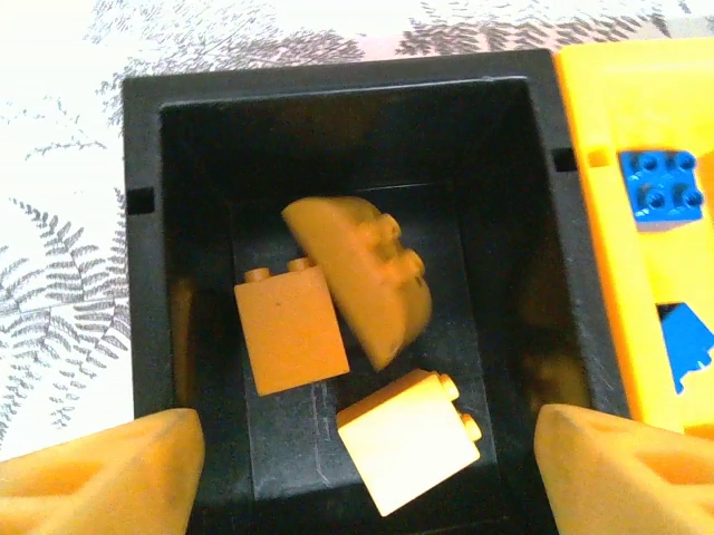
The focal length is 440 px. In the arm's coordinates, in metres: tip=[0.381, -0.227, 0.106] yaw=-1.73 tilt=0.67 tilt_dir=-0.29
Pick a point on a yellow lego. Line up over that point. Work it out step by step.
Yellow lego: at (405, 435)
Spot straight below the gripper: (347, 398)
Gap right in the picture: about 0.017 m
Gap up in the picture: about -0.010 m
Picture right, in the arm's axes = (cos(yaw), sin(yaw)) = (cos(-1.73), sin(-1.73)) = (-0.159, -0.987)
Picture up, in the arm's axes = (-sin(yaw), cos(yaw)) = (0.987, -0.159)
Move = gap right * picture right + gap up * picture up = 0.017 * (-0.159, -0.987) + (-0.010) * (0.987, -0.159) = (-0.013, -0.015) m
New position = tip + move = (0.381, -0.227) + (-0.013, -0.015) = (0.368, -0.242) m
Length of the move = sqrt((-0.013)^2 + (-0.015)^2) = 0.01985 m
Lined up before the move (within 0.02 m)? 0.01985 < 0.02, so yes
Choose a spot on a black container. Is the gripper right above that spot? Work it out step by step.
Black container: at (454, 144)
Spot straight below the gripper: (347, 398)
Gap right in the picture: about 0.035 m
Gap up in the picture: about 0.089 m
Picture right, in the arm's axes = (cos(yaw), sin(yaw)) = (cos(-1.73), sin(-1.73)) = (-0.159, -0.987)
Picture up, in the arm's axes = (-sin(yaw), cos(yaw)) = (0.987, -0.159)
Move = gap right * picture right + gap up * picture up = 0.035 * (-0.159, -0.987) + 0.089 * (0.987, -0.159) = (0.082, -0.049) m
New position = tip + move = (0.381, -0.227) + (0.082, -0.049) = (0.463, -0.276) m
Length of the move = sqrt(0.082^2 + (-0.049)^2) = 0.096 m
Lined up (within 0.02 m)? 0.096 >= 0.02, so no
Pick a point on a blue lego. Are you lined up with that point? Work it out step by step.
Blue lego: at (665, 197)
Spot straight below the gripper: (347, 398)
Gap right in the picture: about 0.130 m
Gap up in the picture: about 0.078 m
Picture right, in the arm's axes = (cos(yaw), sin(yaw)) = (cos(-1.73), sin(-1.73)) = (-0.159, -0.987)
Picture up, in the arm's axes = (-sin(yaw), cos(yaw)) = (0.987, -0.159)
Move = gap right * picture right + gap up * picture up = 0.130 * (-0.159, -0.987) + 0.078 * (0.987, -0.159) = (0.056, -0.141) m
New position = tip + move = (0.381, -0.227) + (0.056, -0.141) = (0.437, -0.368) m
Length of the move = sqrt(0.056^2 + (-0.141)^2) = 0.152 m
Lined up (within 0.02 m)? 0.152 >= 0.02, so no
